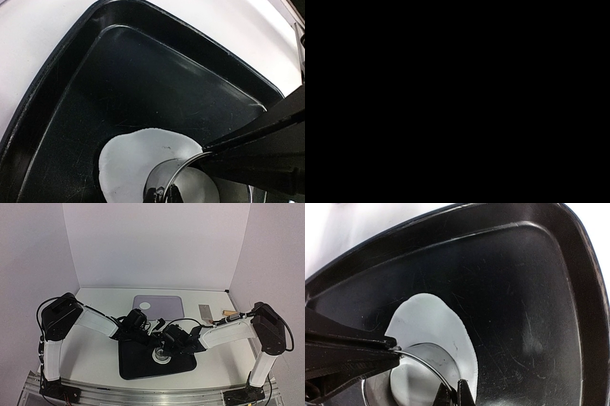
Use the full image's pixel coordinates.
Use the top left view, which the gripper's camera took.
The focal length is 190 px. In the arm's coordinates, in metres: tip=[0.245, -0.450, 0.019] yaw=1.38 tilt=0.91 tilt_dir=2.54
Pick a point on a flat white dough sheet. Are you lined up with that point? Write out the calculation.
Flat white dough sheet: at (129, 160)
Where the gripper would land if lowered vertically: (140, 189)
Error right in the image ≈ -0.008 m
Error up in the image ≈ 0.021 m
Image right, in the arm's axes = (cos(yaw), sin(yaw)) = (cos(1.38), sin(1.38)) = (0.190, 0.982)
Image up, in the arm's axes = (-sin(yaw), cos(yaw)) = (-0.982, 0.190)
Move = error right × image right + error up × image up = -0.008 × (0.190, 0.982) + 0.021 × (-0.982, 0.190) = (-0.022, -0.004) m
Goal = tip + move = (0.245, -0.450) + (-0.022, -0.004) = (0.223, -0.454) m
Length of the move = √((-0.022)² + (-0.004)²) = 0.022 m
Lined up (within 0.02 m)? 0.022 ≥ 0.02, so no
